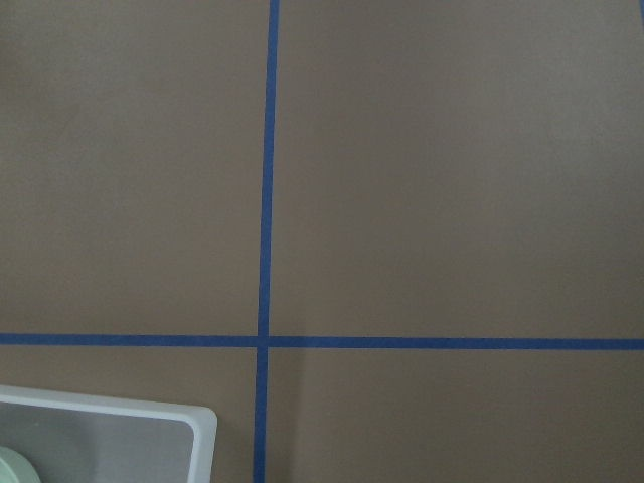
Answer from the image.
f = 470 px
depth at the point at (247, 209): 17.6 in
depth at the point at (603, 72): 19.0 in
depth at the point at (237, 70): 18.9 in
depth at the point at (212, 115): 18.4 in
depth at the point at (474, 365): 16.4 in
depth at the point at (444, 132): 18.4 in
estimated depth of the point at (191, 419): 12.2 in
